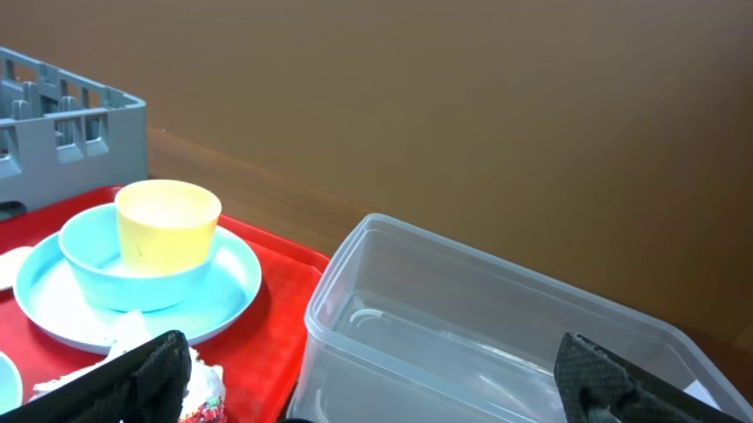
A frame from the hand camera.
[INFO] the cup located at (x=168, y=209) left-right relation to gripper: left
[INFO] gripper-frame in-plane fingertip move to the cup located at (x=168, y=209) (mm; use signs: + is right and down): -164, 54
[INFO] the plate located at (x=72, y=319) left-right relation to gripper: left
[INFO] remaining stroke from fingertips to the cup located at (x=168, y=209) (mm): 202
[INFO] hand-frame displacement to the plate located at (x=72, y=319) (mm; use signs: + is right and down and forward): -225, 119, 149
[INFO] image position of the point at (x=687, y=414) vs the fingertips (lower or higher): lower
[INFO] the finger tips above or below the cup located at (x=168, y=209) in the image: below
